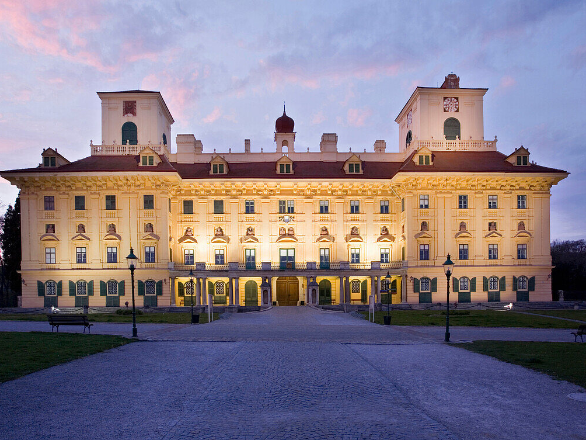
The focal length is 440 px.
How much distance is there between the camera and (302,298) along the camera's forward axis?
4899cm

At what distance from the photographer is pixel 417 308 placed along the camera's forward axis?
145ft

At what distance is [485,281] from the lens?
48.0 meters

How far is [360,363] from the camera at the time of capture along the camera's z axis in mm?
14666

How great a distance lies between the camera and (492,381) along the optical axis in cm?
1210

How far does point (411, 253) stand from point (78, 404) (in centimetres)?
4222

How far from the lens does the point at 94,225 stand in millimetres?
46674

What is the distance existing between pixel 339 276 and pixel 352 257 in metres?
3.59

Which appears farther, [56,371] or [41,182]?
[41,182]

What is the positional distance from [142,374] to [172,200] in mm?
38110

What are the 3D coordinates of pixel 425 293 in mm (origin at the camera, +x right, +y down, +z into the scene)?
(14179, 7797, 47565)

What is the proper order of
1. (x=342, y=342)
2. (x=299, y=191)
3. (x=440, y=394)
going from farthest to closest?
(x=299, y=191)
(x=342, y=342)
(x=440, y=394)

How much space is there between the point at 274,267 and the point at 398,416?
129 ft

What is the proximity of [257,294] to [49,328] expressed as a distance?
84.2 feet

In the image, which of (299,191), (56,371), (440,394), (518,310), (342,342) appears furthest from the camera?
(299,191)

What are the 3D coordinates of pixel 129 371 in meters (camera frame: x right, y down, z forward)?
(-4.86, 4.50, 13.04)

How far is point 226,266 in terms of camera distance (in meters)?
47.3

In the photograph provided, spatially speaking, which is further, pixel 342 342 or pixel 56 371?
pixel 342 342

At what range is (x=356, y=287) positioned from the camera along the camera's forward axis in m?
49.2

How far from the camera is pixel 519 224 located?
161ft

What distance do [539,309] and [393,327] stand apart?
23.9 m

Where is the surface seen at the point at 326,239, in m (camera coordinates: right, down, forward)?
(3.75, 2.23, 49.73)

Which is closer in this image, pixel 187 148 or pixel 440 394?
pixel 440 394
